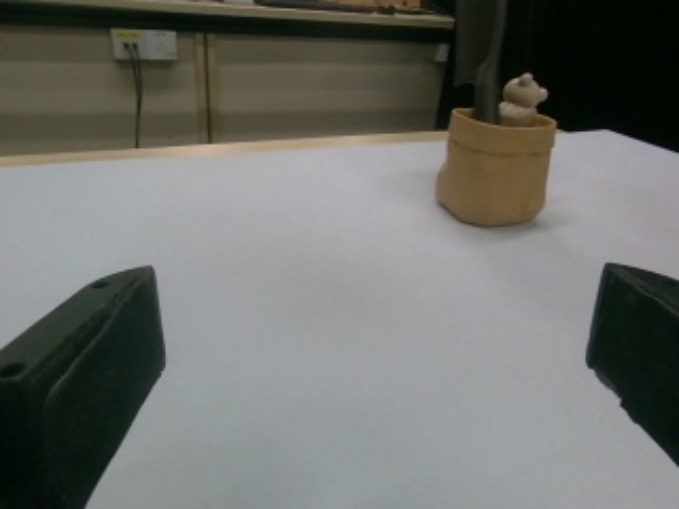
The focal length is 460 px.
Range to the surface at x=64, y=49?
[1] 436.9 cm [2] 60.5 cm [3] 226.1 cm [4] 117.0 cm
4
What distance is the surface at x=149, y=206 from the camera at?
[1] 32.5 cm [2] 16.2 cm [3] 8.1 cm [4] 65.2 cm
1
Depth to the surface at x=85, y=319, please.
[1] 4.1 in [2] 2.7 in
2
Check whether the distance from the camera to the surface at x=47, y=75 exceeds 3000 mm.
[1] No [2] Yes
1
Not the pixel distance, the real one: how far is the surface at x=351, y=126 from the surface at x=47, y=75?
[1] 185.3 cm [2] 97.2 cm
2
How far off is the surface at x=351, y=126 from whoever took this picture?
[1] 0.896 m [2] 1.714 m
2
